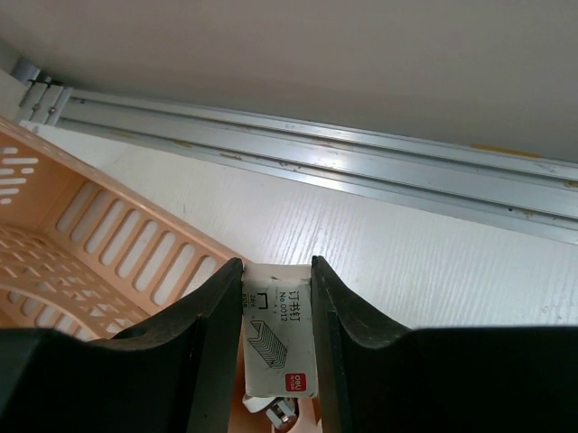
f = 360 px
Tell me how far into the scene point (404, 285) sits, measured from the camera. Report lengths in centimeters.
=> 26.1 cm
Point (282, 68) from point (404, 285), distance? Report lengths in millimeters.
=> 204 mm
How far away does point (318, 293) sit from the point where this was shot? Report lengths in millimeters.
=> 109 mm
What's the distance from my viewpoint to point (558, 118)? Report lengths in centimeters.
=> 24.9 cm
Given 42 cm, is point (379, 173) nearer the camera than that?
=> yes
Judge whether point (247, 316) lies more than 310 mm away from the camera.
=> no
